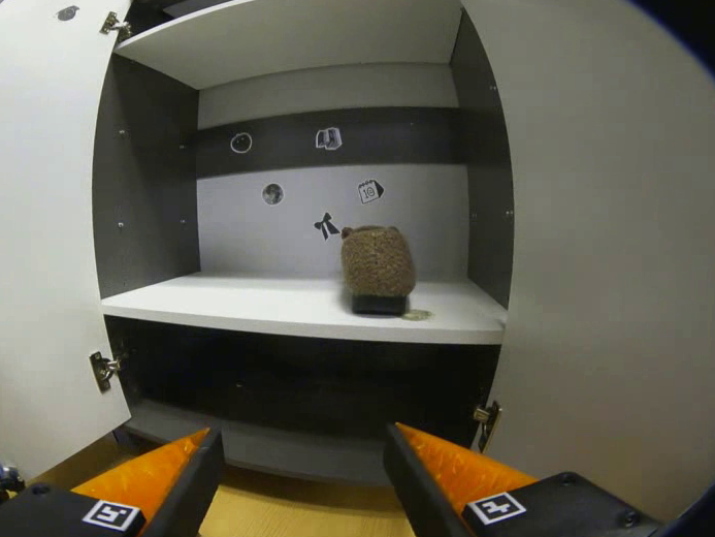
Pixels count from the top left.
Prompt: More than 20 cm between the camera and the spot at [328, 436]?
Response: Yes.

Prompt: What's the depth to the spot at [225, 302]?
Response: 35.5 cm.

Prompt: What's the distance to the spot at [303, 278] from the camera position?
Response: 51.8 cm.

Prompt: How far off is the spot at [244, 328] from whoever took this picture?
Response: 29.7 cm.

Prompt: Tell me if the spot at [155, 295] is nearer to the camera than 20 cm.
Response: No.

